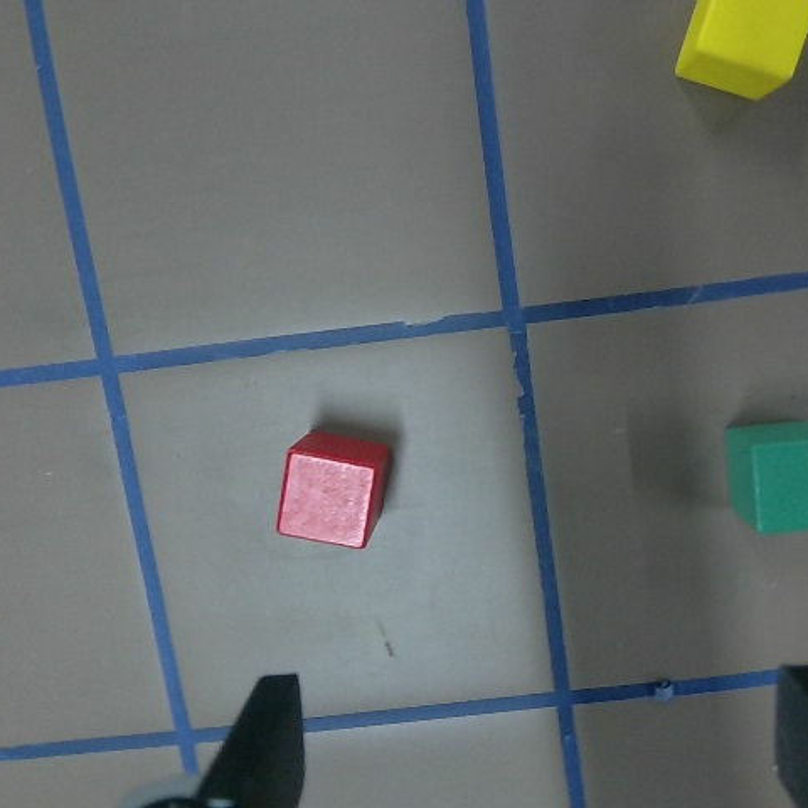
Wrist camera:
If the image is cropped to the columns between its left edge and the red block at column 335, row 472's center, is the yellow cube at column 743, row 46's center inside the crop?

No.

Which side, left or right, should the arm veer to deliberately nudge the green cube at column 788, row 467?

Right.

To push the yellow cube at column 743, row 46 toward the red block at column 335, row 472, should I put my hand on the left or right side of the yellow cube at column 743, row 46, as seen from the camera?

Right.

